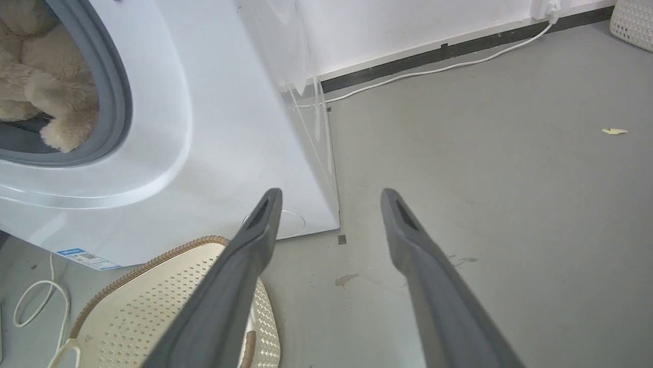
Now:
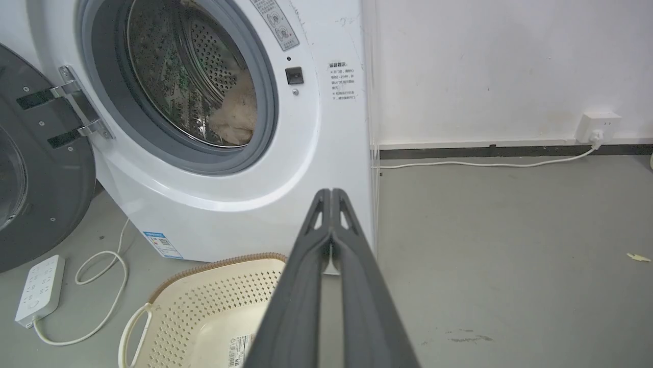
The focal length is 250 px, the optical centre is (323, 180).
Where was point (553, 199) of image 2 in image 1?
[517, 90]
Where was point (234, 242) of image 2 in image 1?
[163, 234]
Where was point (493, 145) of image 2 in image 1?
[444, 45]
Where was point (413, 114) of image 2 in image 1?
[348, 26]
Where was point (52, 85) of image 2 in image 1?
out of view
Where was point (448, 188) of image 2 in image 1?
[404, 106]
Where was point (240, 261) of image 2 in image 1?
[169, 258]
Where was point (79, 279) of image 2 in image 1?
[19, 321]
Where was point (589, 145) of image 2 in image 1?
[546, 21]
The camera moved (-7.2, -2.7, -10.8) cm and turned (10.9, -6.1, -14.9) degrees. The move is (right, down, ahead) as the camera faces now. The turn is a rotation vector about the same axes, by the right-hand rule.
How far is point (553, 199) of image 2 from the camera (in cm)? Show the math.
Same point in image 1: (517, 90)
Lens distortion: too large to triangulate
Estimated depth ≈ 69.4 cm
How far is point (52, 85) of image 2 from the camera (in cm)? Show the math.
Same point in image 1: out of view, so can't triangulate
Estimated depth ≈ 40.7 cm
